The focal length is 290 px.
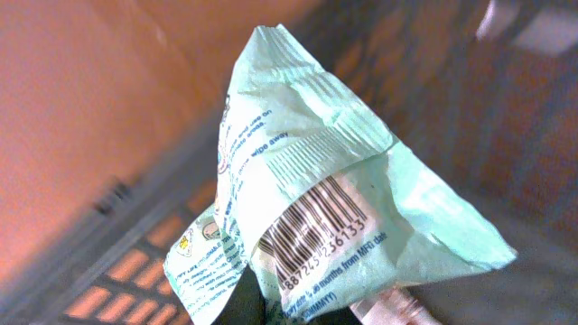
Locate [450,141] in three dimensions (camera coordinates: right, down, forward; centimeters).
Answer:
(17.1, -2.4, 31.2)

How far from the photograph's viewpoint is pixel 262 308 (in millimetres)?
63

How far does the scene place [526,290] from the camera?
0.870 feet

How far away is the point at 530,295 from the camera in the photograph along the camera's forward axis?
0.262m

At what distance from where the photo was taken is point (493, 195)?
0.304 meters

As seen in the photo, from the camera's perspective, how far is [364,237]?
0.070 m

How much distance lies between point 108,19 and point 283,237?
24.2 centimetres

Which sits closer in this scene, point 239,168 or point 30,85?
point 239,168

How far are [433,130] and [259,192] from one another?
0.950 ft

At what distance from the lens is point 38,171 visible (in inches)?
9.68

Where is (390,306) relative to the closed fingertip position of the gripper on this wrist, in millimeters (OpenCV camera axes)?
(101, 109, 194)

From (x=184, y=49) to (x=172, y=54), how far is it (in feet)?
0.040

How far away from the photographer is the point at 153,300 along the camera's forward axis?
9.21 inches

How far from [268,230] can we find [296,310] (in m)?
0.021

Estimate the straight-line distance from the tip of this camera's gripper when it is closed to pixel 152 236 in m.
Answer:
0.144

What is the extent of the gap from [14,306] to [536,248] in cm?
41.4

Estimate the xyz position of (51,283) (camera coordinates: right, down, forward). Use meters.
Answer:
(-0.149, 0.075, 0.181)

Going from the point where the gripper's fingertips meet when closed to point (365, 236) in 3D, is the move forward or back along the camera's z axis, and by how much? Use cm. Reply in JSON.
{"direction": "back", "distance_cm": 2.5}

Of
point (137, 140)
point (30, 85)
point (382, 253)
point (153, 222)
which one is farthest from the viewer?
point (137, 140)

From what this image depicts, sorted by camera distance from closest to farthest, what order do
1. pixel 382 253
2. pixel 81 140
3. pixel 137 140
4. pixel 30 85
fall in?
pixel 382 253
pixel 30 85
pixel 81 140
pixel 137 140

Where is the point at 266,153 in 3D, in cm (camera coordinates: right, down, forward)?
(-0.7, -0.3, 8.5)

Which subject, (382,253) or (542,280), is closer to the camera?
(382,253)

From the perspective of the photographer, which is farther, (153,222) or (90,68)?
(90,68)

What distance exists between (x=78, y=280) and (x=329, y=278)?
0.195 m

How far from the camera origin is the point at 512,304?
264 mm

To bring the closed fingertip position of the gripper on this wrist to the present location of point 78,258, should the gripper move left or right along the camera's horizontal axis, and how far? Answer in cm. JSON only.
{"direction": "left", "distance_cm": 13.2}

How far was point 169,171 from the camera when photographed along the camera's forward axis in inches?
7.33
